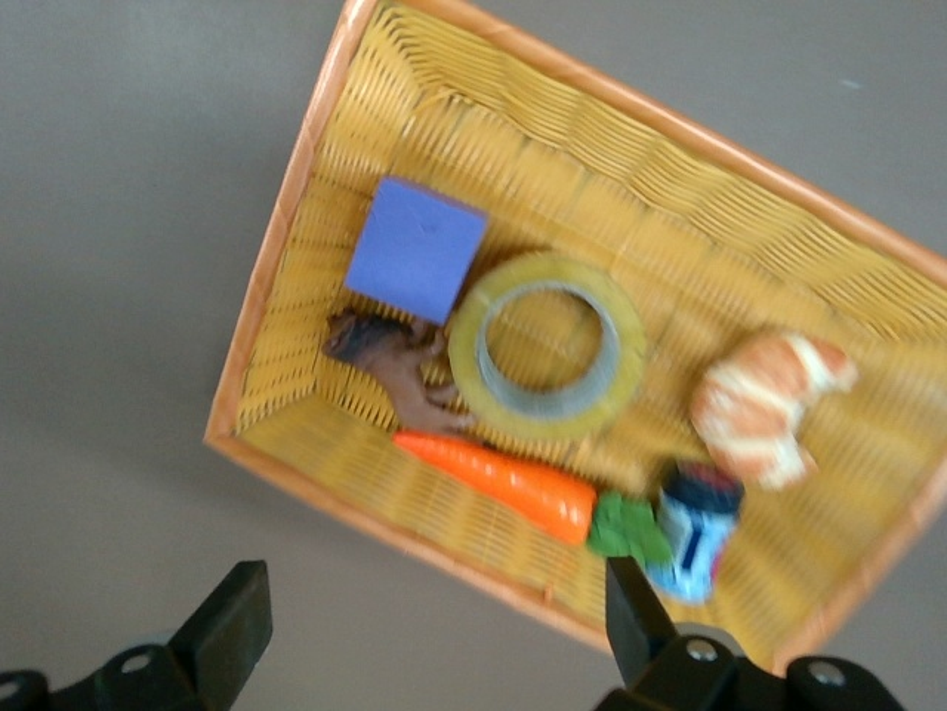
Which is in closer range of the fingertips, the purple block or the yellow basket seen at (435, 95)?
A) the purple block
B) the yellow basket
A) the purple block
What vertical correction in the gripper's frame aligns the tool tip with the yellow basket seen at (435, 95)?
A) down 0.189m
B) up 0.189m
B) up 0.189m
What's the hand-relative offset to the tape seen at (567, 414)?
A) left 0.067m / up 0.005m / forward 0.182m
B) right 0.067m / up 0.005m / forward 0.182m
B) right 0.067m / up 0.005m / forward 0.182m
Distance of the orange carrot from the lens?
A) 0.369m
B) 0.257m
A) 0.369m
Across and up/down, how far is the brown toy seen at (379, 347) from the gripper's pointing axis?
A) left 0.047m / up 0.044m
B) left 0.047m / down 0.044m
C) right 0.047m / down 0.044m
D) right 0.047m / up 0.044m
A) left 0.047m / up 0.044m
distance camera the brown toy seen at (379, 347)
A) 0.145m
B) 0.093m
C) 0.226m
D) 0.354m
D) 0.354m
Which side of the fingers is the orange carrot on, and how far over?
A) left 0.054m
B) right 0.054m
B) right 0.054m
